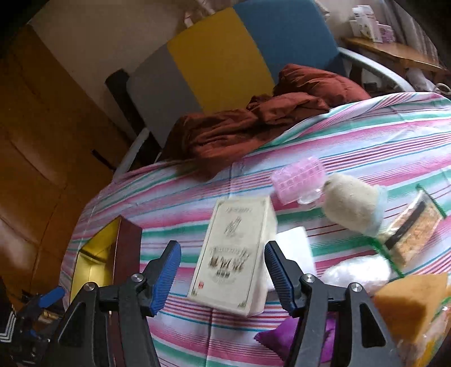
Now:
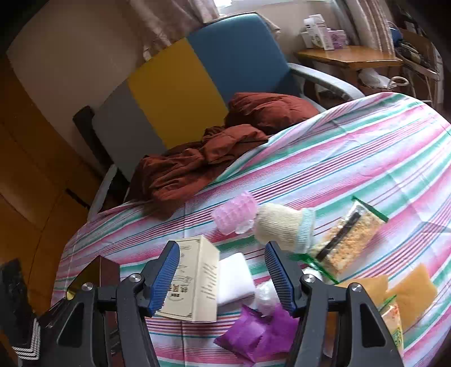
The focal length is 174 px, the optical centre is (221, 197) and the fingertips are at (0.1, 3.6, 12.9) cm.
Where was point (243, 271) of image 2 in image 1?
[303, 250]
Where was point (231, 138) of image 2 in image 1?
[291, 100]
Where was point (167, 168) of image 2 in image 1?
[215, 124]
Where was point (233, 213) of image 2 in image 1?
[297, 178]
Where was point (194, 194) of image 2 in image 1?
[243, 156]
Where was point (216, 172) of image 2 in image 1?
[271, 135]
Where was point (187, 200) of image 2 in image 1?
[234, 162]
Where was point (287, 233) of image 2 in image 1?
[363, 208]
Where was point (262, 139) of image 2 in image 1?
[323, 108]
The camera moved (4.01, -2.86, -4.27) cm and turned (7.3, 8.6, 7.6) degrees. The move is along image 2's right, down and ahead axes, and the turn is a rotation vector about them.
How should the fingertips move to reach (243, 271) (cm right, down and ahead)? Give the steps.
Same point in image 1: (303, 250)
Lens distortion: too large to triangulate
Depth ≈ 19.4 cm
Right of the camera ≈ 2.6 cm
Down from the camera ≈ 8.8 cm
Offset = (right, down, depth) - fingertips = (2.6, 8.8, 19.4) - (0.1, 3.6, 12.9) = (2.5, 5.2, 6.5) cm
Between the fingers? no
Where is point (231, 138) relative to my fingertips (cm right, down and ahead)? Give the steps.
Same point in image 1: (291, 100)
Lens distortion: too large to triangulate
Depth ≈ 32.3 cm
Right of the camera ≈ 2.0 cm
Down from the camera ≈ -11.5 cm
Offset = (right, down, depth) - fingertips = (2.0, -11.5, 32.3) - (0.1, 3.6, 12.9) = (1.9, -15.1, 19.4) cm
Between the fingers? no
